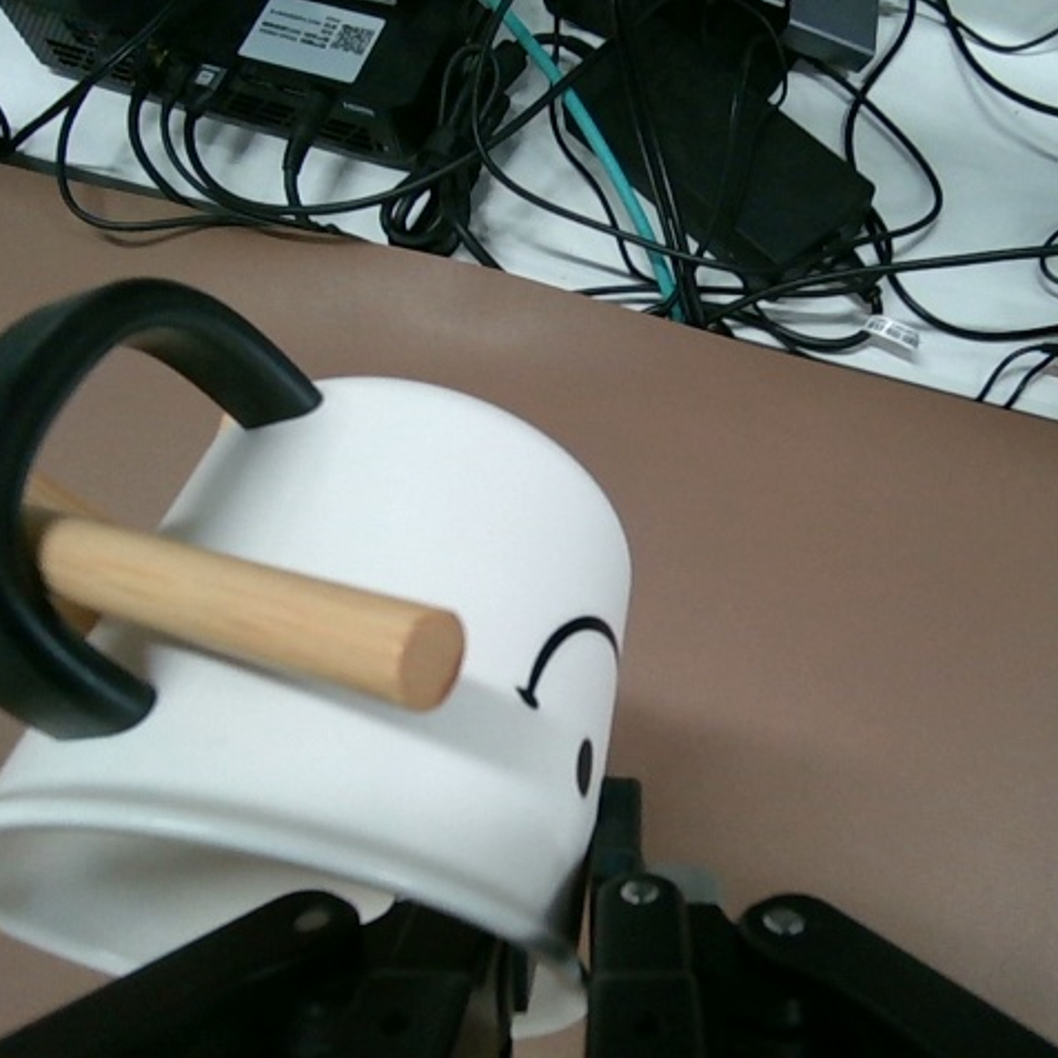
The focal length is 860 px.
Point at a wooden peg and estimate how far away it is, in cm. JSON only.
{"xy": [245, 617], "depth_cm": 9.7}
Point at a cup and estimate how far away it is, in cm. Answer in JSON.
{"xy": [400, 571], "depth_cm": 12.6}
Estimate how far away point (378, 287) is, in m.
0.48
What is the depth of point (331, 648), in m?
0.09
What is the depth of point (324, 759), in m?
0.10
